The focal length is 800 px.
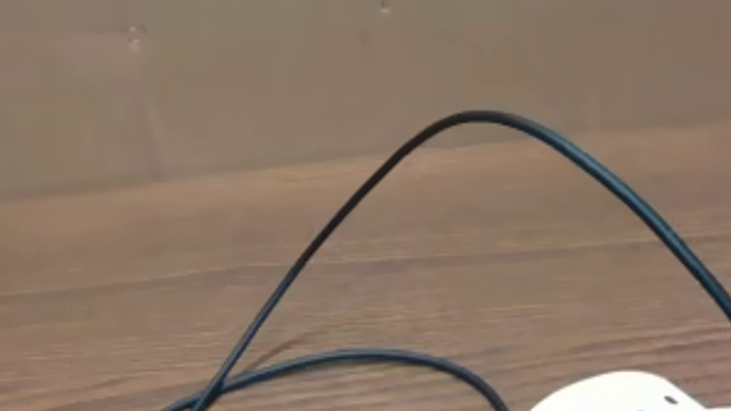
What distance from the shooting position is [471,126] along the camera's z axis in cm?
63.1

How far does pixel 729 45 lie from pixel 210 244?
0.406 meters

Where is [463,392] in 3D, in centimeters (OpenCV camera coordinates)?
(4.5, 8.7, 38.0)

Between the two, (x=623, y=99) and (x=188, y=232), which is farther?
(x=623, y=99)

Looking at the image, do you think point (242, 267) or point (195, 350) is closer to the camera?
point (195, 350)

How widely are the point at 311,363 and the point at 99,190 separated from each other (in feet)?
1.028

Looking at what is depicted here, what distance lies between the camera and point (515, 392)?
37.7cm

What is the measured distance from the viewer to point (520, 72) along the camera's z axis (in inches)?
24.23

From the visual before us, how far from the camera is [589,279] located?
45.2cm

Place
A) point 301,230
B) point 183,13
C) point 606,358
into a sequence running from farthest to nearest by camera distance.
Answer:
point 183,13, point 301,230, point 606,358

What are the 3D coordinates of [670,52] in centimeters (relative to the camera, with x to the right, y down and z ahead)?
(22.5, -11.4, 61.0)

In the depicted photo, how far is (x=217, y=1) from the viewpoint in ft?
1.931

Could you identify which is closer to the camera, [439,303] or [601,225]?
[439,303]

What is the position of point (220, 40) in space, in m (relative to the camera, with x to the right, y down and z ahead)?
(-0.112, -0.126, 0.602)

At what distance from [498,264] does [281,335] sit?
5.29 inches

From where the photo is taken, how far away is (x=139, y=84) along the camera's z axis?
0.615 metres

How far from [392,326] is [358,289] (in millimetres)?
43

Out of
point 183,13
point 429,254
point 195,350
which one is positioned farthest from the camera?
point 183,13

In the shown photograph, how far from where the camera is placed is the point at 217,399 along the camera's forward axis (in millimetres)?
393

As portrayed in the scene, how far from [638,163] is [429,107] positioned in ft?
0.517

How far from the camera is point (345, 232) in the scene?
1.739 feet

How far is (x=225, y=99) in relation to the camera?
0.621 metres

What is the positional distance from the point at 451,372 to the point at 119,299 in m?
0.217
